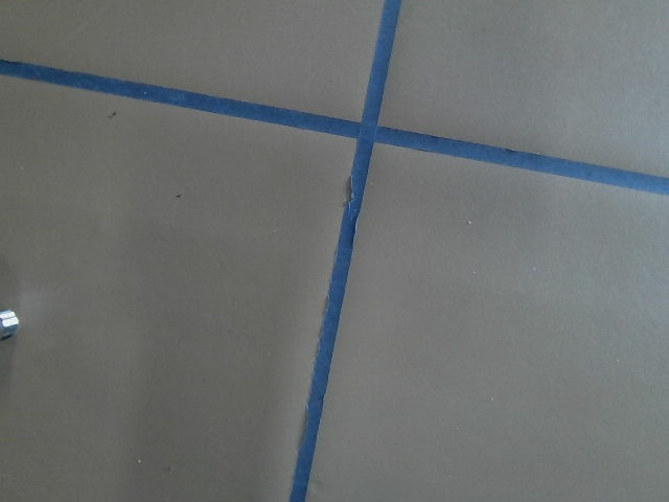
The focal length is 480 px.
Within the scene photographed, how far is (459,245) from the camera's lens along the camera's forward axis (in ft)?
0.990

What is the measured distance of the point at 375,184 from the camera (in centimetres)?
30.1

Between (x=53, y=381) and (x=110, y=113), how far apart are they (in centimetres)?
17.7

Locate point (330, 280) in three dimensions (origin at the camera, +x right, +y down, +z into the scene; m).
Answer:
(-0.003, 0.020, 0.306)

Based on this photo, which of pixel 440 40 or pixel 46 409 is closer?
pixel 440 40

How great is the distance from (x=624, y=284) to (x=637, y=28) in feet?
0.512

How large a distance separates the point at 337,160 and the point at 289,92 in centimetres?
5.1

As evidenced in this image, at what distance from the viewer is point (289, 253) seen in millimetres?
305

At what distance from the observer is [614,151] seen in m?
0.296

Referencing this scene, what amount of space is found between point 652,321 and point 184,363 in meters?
0.297

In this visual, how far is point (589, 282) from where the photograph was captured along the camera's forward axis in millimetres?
301

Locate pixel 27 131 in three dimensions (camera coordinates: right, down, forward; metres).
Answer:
(-0.196, -0.075, 0.306)

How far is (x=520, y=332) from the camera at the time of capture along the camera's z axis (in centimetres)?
30.4

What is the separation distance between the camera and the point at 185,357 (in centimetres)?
31.1

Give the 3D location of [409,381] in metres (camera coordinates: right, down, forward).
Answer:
(0.047, 0.084, 0.308)

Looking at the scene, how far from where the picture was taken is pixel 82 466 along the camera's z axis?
1.042 ft

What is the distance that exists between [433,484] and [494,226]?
0.558ft

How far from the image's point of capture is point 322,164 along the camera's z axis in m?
0.302

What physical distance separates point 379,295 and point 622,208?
0.520 feet
